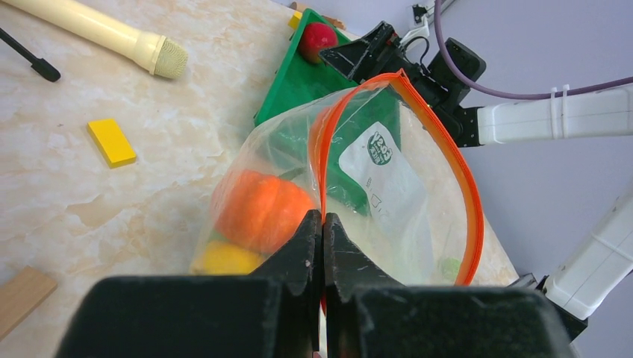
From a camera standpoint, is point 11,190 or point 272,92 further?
point 272,92

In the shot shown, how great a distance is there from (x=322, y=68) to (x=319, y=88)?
0.07 m

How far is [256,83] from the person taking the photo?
1.701 feet

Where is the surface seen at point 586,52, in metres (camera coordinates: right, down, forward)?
(0.559, -0.267, 0.673)

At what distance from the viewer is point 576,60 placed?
68.5 centimetres

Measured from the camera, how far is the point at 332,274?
79mm

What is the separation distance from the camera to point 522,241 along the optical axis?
0.77 meters

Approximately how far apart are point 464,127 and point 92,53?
0.49 m

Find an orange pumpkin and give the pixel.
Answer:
[257, 210]

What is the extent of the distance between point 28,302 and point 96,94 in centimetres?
22.0

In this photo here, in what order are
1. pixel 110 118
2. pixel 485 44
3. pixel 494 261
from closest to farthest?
pixel 110 118 < pixel 494 261 < pixel 485 44

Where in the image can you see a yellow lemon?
[224,257]

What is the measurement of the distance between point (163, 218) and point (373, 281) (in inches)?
13.35

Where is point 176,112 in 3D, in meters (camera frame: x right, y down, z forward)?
(-0.181, -0.082, 0.400)

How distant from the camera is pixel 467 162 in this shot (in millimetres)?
865

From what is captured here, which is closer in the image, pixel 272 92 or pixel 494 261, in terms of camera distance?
pixel 272 92

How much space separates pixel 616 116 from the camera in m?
0.36

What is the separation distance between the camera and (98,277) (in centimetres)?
27.1

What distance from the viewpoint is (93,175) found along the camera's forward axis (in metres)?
0.31
